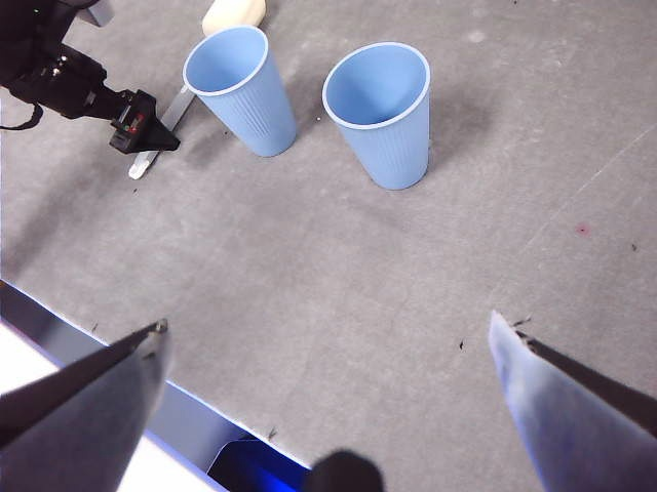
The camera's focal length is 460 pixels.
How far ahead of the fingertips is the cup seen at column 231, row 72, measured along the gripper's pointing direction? ~364 mm
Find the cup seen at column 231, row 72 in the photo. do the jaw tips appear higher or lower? Lower
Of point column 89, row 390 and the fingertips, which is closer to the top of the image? The fingertips
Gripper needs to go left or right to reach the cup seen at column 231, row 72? Left
